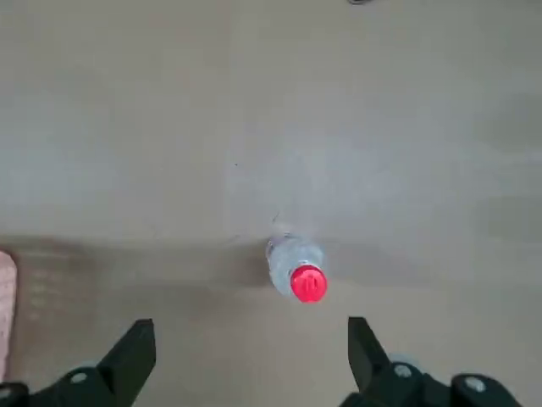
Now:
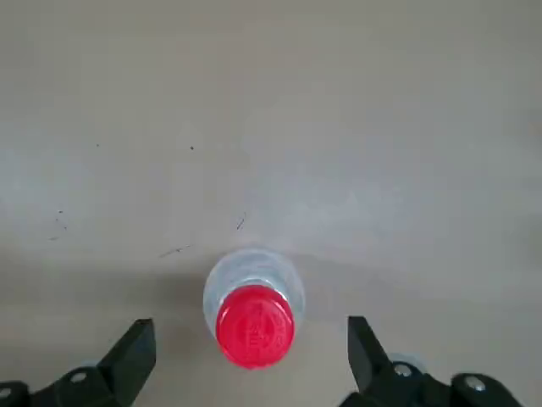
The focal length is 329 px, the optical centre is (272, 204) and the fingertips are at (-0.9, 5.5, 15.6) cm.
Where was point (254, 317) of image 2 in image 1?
[309, 280]
